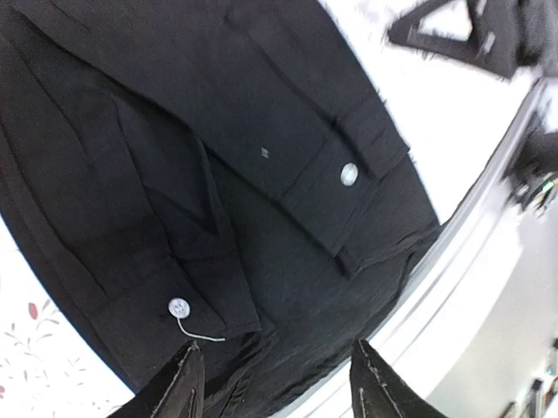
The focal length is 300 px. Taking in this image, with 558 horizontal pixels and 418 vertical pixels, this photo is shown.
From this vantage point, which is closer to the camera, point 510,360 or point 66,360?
point 66,360

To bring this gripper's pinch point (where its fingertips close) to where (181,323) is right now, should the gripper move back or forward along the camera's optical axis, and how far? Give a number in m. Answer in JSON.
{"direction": "forward", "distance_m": 0.057}

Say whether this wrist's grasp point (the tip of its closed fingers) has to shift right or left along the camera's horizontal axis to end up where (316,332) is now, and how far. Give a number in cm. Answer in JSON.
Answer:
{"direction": "right", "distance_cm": 2.7}

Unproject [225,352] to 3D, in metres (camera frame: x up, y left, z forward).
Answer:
(-0.088, 0.031, 0.162)

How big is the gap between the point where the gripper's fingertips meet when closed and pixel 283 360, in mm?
102

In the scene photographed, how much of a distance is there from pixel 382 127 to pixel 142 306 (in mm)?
198

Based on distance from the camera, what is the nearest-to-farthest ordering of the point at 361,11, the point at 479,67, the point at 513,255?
1. the point at 479,67
2. the point at 361,11
3. the point at 513,255

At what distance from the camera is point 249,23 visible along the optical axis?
0.17 meters

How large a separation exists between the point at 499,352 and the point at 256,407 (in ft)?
1.15

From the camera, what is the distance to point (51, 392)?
13.1 centimetres

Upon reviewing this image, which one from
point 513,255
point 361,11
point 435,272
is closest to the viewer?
point 361,11

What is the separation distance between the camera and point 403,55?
0.23 meters

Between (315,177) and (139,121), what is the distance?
0.360ft

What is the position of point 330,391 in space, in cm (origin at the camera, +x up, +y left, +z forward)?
(-14.7, -4.3, 20.1)

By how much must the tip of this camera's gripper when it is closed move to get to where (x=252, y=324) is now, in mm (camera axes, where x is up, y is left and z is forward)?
(-18, 14, 71)

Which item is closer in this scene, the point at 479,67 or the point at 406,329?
the point at 479,67

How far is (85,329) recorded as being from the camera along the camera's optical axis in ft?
0.46

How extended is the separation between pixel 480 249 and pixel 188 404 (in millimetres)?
309

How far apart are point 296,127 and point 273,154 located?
0.079 feet

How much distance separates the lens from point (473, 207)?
0.848 ft

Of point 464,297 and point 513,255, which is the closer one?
point 464,297

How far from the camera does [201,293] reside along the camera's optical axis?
0.15 metres

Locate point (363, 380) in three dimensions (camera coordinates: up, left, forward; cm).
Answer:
(-5.3, -2.6, 7.7)

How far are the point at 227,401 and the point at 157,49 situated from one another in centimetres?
22.3

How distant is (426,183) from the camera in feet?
0.77

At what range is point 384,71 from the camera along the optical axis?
0.718ft

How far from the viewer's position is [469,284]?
0.26 m
